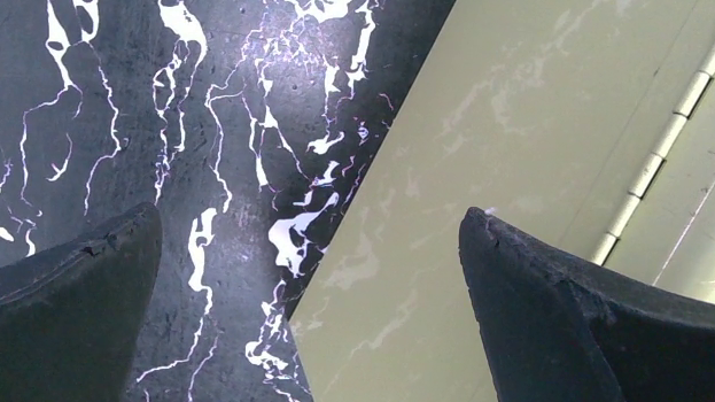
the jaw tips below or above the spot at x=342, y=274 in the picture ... above
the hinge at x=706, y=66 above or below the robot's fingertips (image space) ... above
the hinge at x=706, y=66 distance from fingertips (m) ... 0.12
